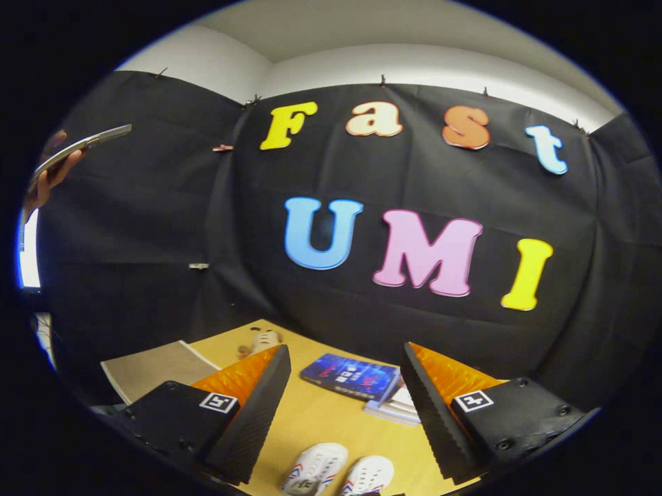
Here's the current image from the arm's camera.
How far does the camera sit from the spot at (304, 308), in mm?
963
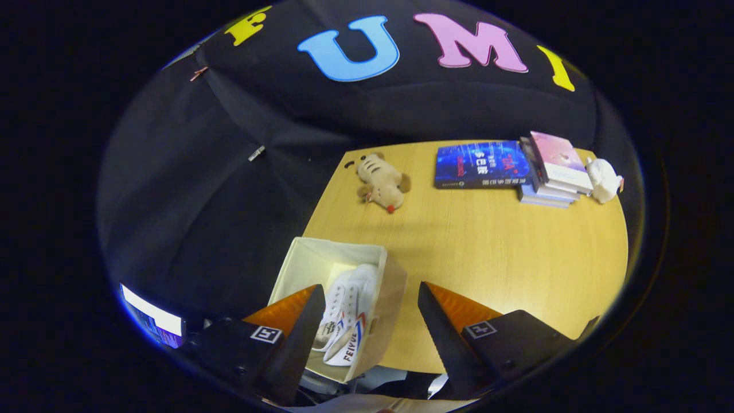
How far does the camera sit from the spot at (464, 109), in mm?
516
